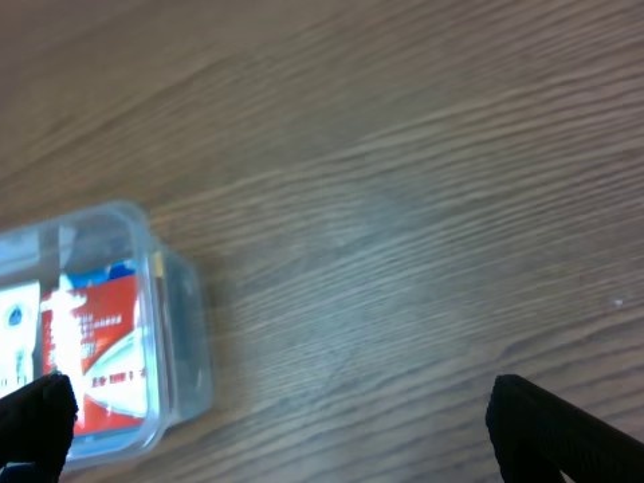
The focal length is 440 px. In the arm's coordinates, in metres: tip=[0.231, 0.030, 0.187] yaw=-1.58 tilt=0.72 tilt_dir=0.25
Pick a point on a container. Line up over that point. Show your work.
Container: at (66, 295)
Spot straight below the gripper: (343, 371)
Offset right in the image ≈ -0.178 m
Offset up in the image ≈ 0.046 m
Image right, in the arm's axes = (cos(yaw), sin(yaw)) = (cos(-1.58), sin(-1.58)) = (-0.009, -1.000)
Image up, in the arm's axes = (-sin(yaw), cos(yaw)) = (1.000, -0.009)
Move = offset right × image right + offset up × image up = -0.178 × (-0.009, -1.000) + 0.046 × (1.000, -0.009) = (0.048, 0.178) m
Goal = tip + move = (0.231, 0.030) + (0.048, 0.178) = (0.279, 0.208) m
Length of the move = √(0.048² + 0.178²) = 0.184 m
Already lined up (within 0.02 m)? 0.184 ≥ 0.02, so no
